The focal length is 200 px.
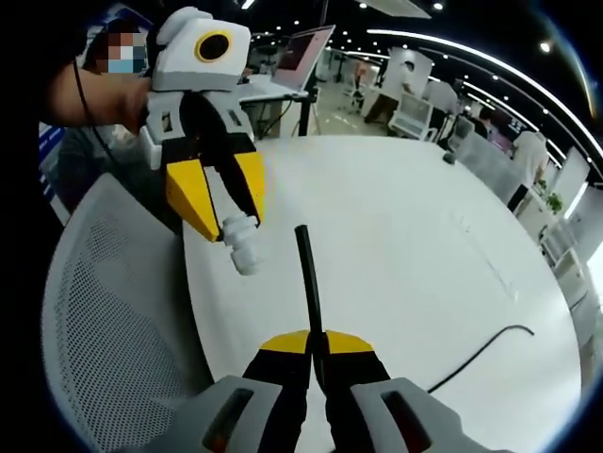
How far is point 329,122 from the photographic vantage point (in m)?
3.145

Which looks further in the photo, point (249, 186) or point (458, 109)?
point (458, 109)

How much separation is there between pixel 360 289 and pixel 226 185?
0.219m

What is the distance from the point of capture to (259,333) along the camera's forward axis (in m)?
0.209

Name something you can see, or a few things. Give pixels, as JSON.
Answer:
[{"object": "thin black sheathed cable", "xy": [306, 274]}, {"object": "small white plastic cable gland", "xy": [243, 247]}]

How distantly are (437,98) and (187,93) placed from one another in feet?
9.804

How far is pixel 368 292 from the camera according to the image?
0.872 feet

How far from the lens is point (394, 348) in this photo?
212mm

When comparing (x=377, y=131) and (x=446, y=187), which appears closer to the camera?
(x=446, y=187)

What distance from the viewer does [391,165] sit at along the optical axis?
0.550 meters

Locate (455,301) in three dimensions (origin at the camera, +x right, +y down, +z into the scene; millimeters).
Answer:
(254, 117, 265)

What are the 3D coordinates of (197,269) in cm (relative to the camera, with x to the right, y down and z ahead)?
(-16.0, 5.0, 25.0)

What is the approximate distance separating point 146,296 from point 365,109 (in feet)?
14.428

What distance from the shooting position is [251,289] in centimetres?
24.6

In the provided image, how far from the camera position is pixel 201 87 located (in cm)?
11.1

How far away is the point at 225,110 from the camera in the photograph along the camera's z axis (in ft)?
0.413

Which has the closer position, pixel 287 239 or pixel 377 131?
pixel 287 239

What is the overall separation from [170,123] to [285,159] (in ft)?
1.324
